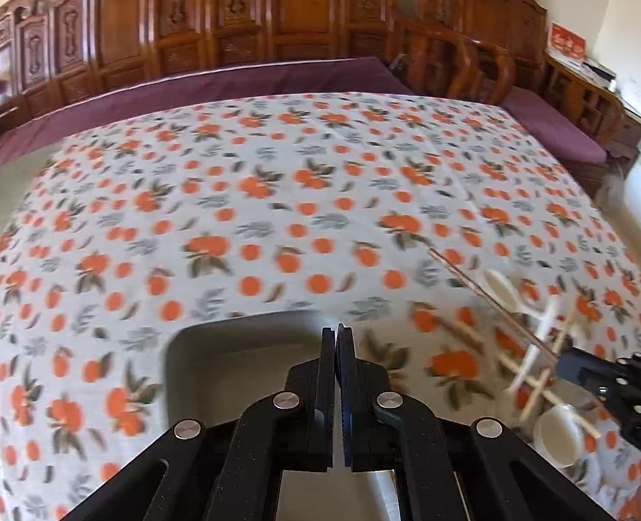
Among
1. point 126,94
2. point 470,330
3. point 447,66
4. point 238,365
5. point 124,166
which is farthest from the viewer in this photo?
point 126,94

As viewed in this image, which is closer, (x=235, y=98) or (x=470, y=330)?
(x=470, y=330)

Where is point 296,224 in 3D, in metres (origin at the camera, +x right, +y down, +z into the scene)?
(-0.025, -0.037, 0.328)

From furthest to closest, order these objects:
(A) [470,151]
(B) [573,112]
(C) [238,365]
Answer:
(B) [573,112] → (A) [470,151] → (C) [238,365]

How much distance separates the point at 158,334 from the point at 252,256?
0.116m

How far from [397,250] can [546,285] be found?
182 mm

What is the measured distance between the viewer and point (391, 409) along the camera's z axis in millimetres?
75

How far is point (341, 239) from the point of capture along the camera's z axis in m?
0.318

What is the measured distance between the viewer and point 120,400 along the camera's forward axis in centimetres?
20.4

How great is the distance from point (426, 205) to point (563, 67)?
1359 mm

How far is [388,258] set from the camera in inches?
12.01

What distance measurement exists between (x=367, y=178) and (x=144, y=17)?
1.124 metres

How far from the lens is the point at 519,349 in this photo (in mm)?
246

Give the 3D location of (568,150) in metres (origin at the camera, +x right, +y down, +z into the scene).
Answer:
(0.803, -0.361, 0.753)

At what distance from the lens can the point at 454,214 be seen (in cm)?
35.1

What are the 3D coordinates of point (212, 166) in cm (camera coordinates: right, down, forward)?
(-14.2, -12.2, 38.7)

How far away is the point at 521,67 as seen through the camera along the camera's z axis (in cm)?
105.3

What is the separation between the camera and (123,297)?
263 mm

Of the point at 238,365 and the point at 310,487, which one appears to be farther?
the point at 238,365

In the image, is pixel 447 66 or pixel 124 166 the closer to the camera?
pixel 124 166

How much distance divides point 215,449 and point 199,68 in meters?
1.236

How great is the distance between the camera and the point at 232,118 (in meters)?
0.472

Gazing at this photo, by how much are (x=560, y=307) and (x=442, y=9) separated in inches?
49.40
